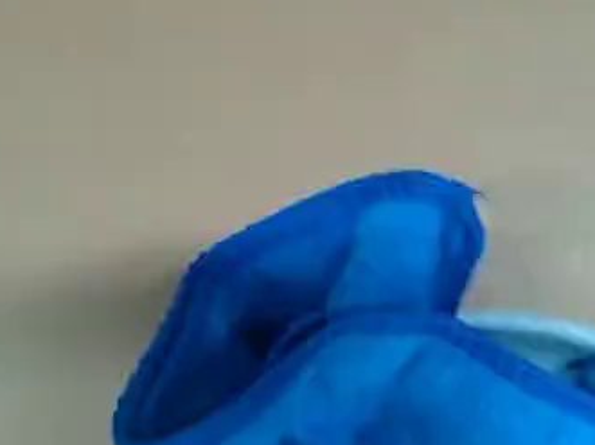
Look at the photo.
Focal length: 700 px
How far into the scene is pixel column 24, row 293, counting from the camera, in cm? Roughly is fine.
Answer: About 20 centimetres.
If I'm looking through this camera, how far away is pixel column 320, row 137, in cm? Roughly is fine.
Answer: Depth: 19 centimetres.
In this image, which is closer: pixel column 437, row 22 or pixel column 414, row 338?
Answer: Pixel column 414, row 338, it seems.
Which is at a greater distance from the camera, pixel column 168, row 221 or pixel column 468, row 374?
Answer: Pixel column 168, row 221, by depth.
Find the depth of pixel column 540, row 361. Give it in cm. Roughly is fine.
Answer: 17 centimetres, roughly.
